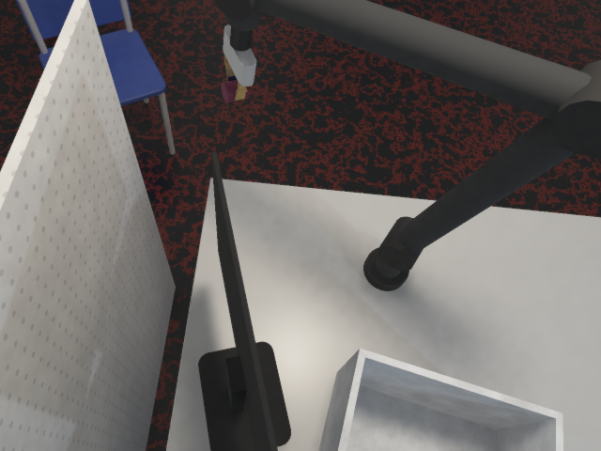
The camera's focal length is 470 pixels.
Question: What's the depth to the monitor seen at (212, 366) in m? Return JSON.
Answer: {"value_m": 1.018}

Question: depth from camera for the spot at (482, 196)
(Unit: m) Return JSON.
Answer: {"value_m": 0.778}

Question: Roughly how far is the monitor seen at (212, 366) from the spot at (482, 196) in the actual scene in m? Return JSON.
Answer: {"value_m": 0.654}

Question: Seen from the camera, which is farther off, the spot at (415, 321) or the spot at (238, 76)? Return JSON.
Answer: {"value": "spot at (415, 321)"}

